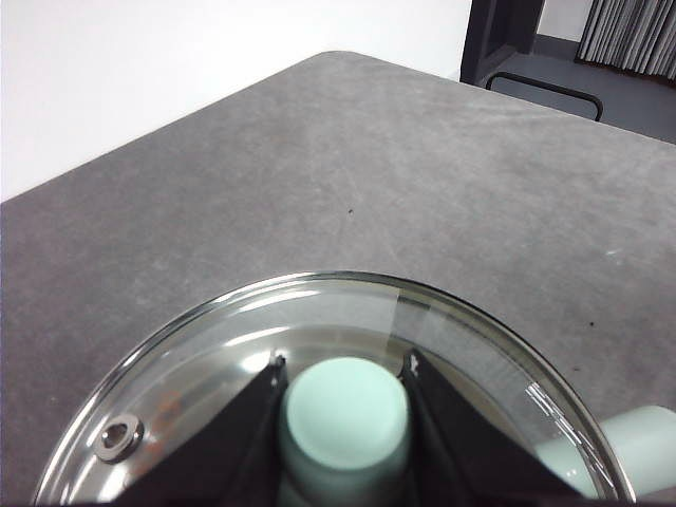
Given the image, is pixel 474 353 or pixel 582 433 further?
pixel 474 353

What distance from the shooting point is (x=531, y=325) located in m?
0.391

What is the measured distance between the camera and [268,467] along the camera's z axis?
0.321ft

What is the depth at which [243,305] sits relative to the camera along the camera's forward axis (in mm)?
180

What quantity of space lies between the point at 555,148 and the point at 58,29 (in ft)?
1.832

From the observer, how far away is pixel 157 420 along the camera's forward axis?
155 millimetres

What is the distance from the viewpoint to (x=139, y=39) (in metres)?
0.533

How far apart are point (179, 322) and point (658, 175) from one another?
0.587 metres

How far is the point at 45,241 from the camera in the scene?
443mm

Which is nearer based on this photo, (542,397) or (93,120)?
(542,397)

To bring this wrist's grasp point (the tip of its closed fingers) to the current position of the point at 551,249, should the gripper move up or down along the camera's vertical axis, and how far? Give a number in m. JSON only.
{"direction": "up", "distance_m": 0.034}

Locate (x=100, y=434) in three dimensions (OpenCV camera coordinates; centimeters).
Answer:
(-7.4, 5.5, 14.6)

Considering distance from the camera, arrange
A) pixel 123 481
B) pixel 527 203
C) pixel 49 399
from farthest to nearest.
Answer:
pixel 527 203 → pixel 49 399 → pixel 123 481

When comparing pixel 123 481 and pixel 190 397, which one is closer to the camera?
pixel 123 481

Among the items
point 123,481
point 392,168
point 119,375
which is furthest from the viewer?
point 392,168

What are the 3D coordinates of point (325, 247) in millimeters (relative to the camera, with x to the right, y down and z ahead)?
(-19, -6, 452)

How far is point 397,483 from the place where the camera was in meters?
0.095

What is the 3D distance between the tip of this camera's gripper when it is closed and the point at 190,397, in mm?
68

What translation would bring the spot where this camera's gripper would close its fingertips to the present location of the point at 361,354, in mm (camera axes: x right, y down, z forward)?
(5, 8, 56)

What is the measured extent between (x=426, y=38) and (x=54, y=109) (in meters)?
0.816

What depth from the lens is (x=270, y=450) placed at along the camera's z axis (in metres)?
0.099

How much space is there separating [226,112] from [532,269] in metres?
0.431

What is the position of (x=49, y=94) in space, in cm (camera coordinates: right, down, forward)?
(-29.5, -15.9, 47.9)

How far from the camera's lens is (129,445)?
0.145 meters

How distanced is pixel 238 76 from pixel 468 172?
35.0 centimetres

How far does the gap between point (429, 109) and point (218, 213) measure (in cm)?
34.2

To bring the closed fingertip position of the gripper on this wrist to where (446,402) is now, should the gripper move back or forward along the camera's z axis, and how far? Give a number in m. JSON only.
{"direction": "back", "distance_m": 0.031}
